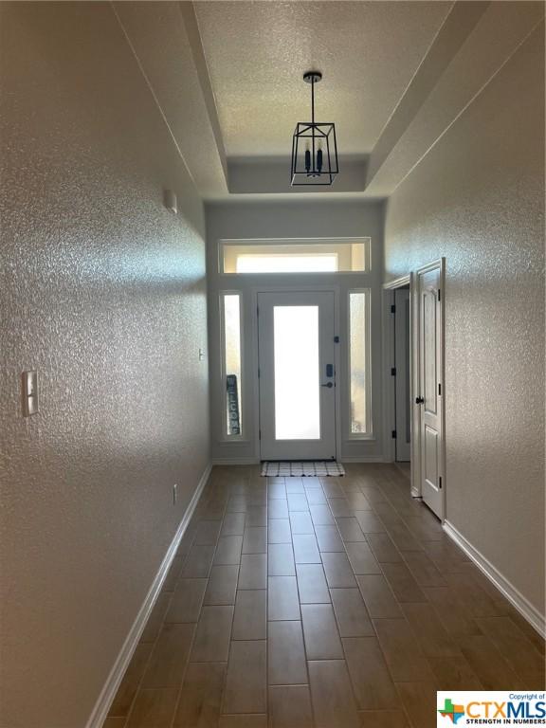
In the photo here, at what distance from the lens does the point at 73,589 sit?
1.70 meters

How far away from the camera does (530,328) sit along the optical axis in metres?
2.49

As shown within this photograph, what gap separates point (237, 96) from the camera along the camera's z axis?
3689mm

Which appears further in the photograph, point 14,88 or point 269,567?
point 269,567

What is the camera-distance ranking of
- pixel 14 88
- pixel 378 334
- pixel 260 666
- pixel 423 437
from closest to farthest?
1. pixel 14 88
2. pixel 260 666
3. pixel 423 437
4. pixel 378 334

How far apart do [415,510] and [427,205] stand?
8.15 ft

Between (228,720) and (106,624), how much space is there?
593 mm

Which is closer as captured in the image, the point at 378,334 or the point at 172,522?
the point at 172,522

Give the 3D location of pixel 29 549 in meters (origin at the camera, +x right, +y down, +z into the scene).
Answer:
(-0.66, 0.50, 1.39)

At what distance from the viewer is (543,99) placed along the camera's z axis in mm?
2352

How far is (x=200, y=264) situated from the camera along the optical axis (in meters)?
5.18

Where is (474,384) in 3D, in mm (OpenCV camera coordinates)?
(1252, 127, 3189)

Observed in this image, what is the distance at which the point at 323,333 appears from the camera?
5.86 metres

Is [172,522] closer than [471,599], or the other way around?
[471,599]

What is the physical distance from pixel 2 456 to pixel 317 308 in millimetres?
4816

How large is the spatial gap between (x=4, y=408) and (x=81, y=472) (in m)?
0.59

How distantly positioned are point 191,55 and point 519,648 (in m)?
3.29

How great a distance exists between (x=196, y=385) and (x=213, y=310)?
133 cm

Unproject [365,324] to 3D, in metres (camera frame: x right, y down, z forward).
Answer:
(1.06, -0.45, 5.88)

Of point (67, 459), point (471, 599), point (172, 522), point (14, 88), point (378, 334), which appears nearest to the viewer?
point (14, 88)

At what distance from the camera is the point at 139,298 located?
2680 millimetres

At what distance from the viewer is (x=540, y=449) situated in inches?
95.2

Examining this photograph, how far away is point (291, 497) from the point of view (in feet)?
15.3
